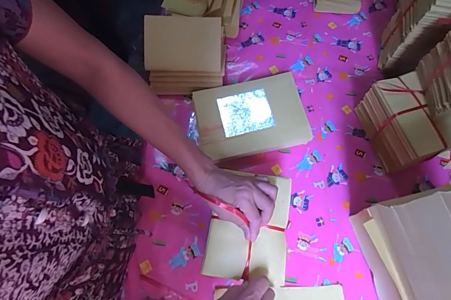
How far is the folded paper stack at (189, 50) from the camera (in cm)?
64.7
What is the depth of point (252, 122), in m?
0.620
